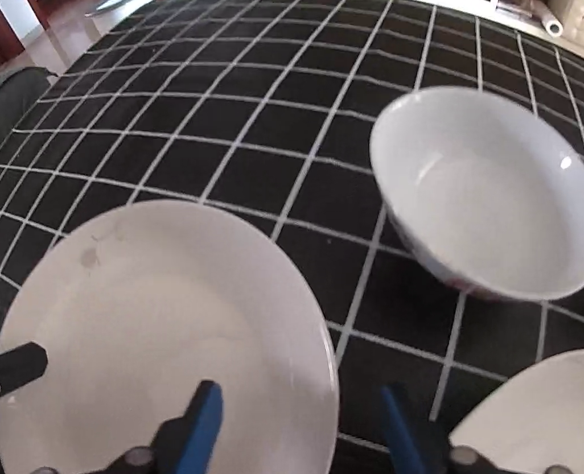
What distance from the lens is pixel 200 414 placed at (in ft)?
0.29

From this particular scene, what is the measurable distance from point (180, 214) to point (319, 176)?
3.36 inches

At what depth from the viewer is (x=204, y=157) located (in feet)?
0.71

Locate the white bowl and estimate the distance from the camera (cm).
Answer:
(487,197), 16.1 cm

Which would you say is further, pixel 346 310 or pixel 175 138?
pixel 175 138

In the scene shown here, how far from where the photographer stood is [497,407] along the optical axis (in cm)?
9.8

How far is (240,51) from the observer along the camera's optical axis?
0.28 m

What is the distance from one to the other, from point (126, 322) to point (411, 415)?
13.2 cm

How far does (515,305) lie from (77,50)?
2098 millimetres

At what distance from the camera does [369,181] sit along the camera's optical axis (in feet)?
0.64

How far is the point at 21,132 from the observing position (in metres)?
0.29

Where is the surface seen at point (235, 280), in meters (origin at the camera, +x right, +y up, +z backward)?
(-0.023, -0.018, -0.141)

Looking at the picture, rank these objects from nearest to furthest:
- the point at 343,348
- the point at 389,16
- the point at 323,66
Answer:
1. the point at 343,348
2. the point at 323,66
3. the point at 389,16

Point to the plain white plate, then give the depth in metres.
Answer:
(163, 367), 0.143 metres

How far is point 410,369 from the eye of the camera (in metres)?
0.14

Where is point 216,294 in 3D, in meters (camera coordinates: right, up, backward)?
(-0.032, -0.024, -0.144)

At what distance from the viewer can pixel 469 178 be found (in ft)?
0.54

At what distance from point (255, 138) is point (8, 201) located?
23.1 cm

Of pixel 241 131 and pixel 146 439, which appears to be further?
pixel 241 131
